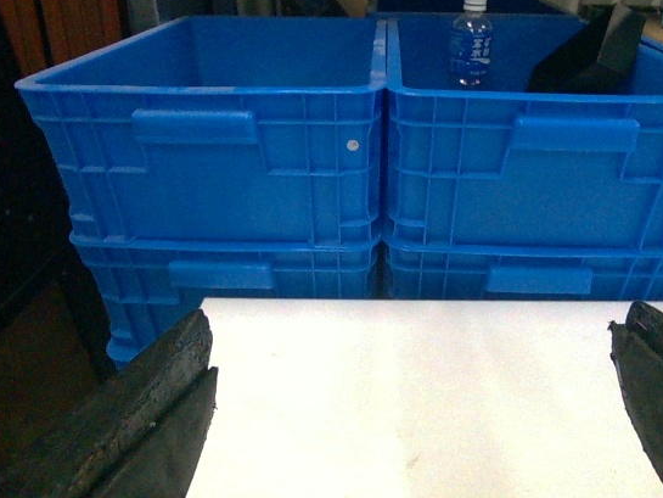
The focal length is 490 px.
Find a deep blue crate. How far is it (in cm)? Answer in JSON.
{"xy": [202, 127], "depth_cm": 40.1}
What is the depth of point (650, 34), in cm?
66.5
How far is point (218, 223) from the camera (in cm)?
46.5
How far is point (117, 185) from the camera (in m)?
0.45
